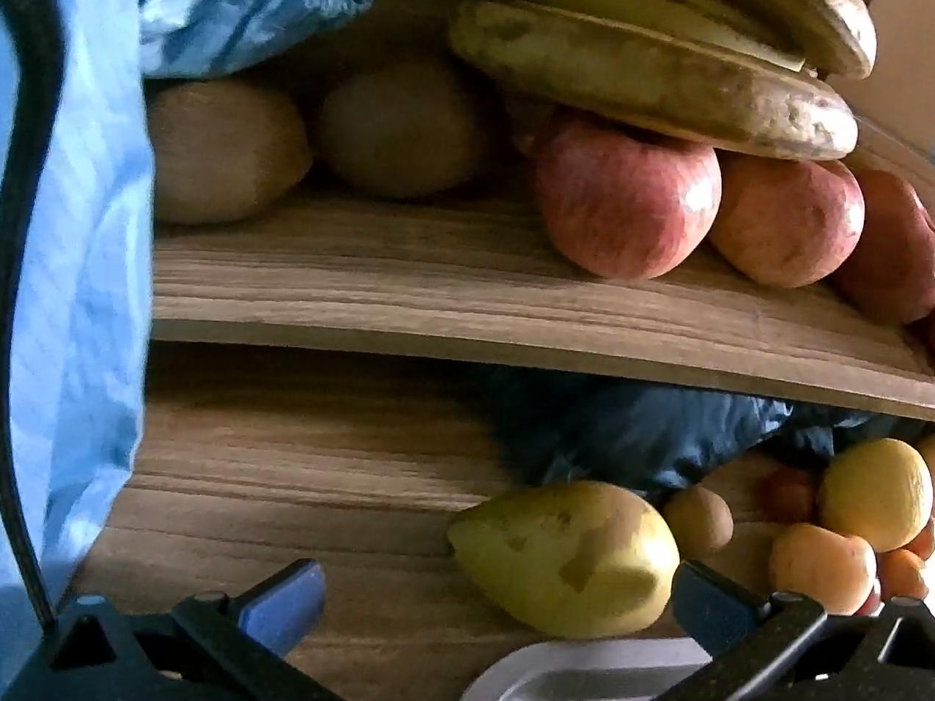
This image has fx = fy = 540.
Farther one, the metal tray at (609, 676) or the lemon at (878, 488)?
the lemon
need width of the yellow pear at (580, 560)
0.066m
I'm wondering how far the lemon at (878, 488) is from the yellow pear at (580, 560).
0.149m
